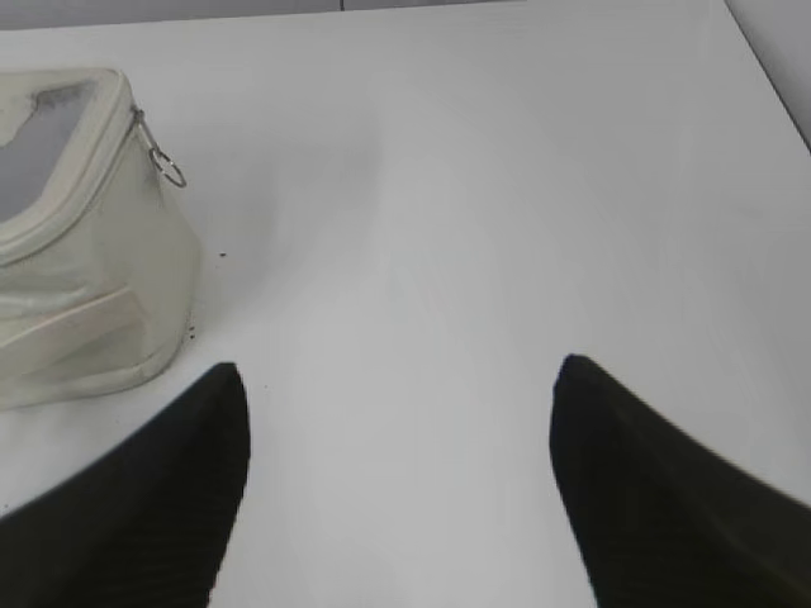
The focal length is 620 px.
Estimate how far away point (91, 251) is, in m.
0.308
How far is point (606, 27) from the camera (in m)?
0.572
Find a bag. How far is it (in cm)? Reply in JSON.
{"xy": [83, 278], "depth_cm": 31.5}
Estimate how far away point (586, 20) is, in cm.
58.0
